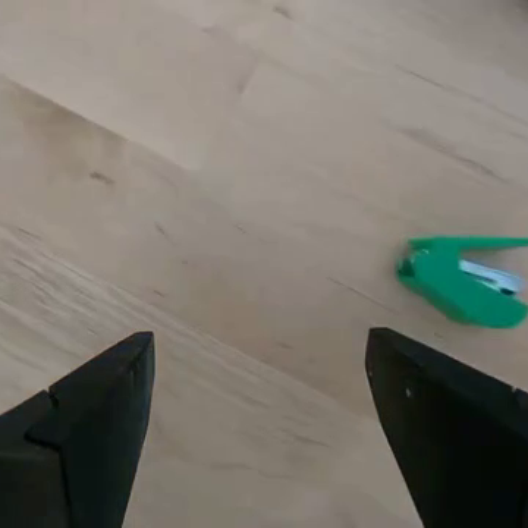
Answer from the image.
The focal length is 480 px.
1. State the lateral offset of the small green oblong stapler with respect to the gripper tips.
Right by 69 mm
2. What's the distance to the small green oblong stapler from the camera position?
149 mm
